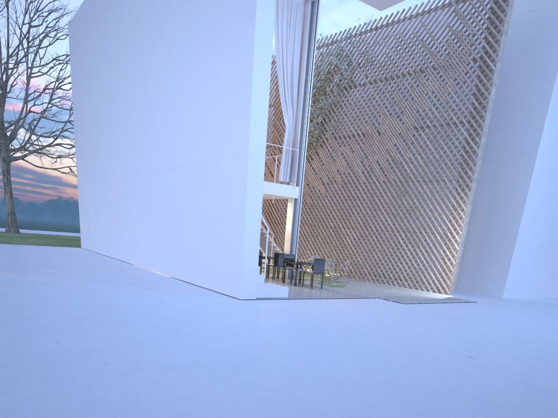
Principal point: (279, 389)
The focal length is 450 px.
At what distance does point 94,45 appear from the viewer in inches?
310

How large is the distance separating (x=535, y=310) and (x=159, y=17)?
6.13m

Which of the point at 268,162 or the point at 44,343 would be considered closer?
the point at 44,343

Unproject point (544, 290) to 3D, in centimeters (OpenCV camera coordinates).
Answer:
(481, -178, 812)

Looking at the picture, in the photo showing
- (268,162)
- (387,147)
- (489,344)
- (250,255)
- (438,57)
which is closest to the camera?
(489,344)

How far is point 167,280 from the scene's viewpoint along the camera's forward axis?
19.3 ft

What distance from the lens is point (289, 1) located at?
19.7ft

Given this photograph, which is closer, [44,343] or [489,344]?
[44,343]

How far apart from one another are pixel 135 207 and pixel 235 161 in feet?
10.6

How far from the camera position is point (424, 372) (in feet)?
8.70

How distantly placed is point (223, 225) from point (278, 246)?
5.36 metres

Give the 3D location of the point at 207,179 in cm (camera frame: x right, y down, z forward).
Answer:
(-80, -236, 504)

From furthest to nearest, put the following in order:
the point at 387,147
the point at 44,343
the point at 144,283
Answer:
the point at 387,147 → the point at 144,283 → the point at 44,343

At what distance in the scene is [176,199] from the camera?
5795 millimetres

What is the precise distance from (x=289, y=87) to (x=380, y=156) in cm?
206

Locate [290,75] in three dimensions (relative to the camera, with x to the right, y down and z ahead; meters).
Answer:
(0.17, -4.47, 6.39)

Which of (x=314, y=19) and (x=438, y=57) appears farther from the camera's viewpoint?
(x=438, y=57)

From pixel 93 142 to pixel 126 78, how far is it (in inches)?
90.7

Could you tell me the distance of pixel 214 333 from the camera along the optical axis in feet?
10.4

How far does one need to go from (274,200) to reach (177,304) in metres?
6.72

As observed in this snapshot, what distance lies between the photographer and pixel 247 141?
4292 millimetres

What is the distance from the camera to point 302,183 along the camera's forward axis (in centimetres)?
687

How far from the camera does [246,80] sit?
4185 mm
